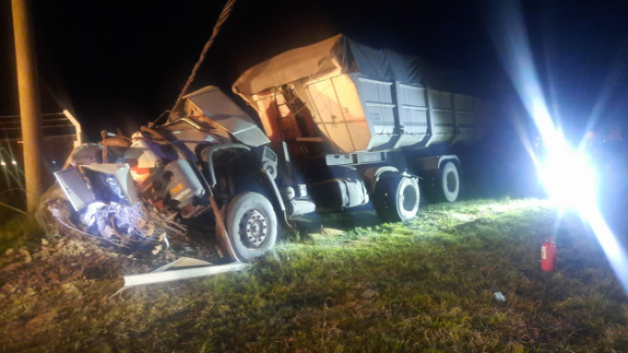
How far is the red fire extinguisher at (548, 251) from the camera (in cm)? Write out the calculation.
Opposite edges: (548, 237), (548, 271)
Physical size: about 37.4 cm
Size in pixels = 271 - 237 = 34 px
Focal length: about 430 px
Depth = focal length * physical size / size in pixels = 430 * 37.4 / 34 = 473.0 cm
